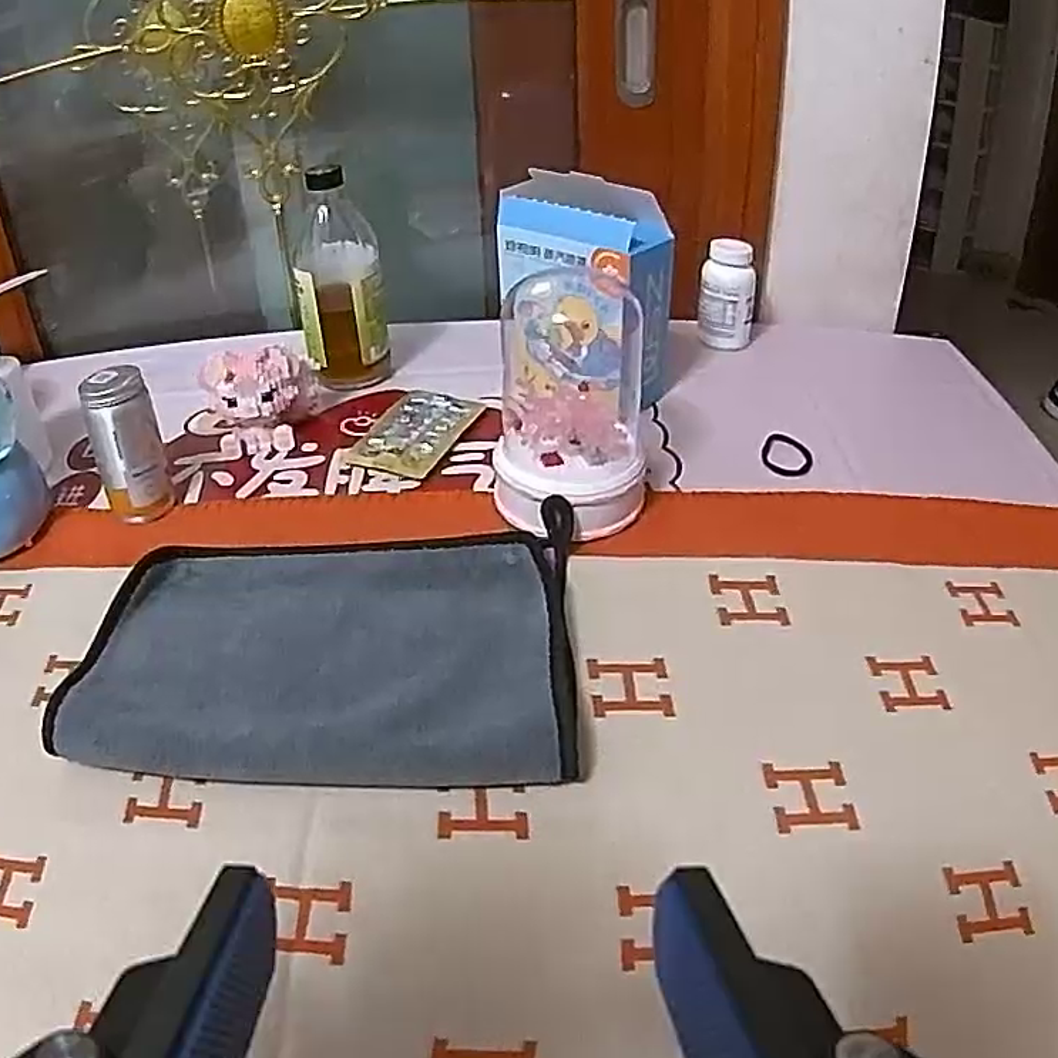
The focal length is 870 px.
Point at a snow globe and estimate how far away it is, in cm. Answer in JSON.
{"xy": [567, 323], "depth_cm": 49.2}
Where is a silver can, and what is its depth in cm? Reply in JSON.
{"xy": [123, 433], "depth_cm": 57.5}
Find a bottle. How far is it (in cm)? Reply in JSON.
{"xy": [336, 252], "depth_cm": 65.8}
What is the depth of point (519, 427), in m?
0.56
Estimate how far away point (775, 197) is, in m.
0.72
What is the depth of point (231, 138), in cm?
73.0
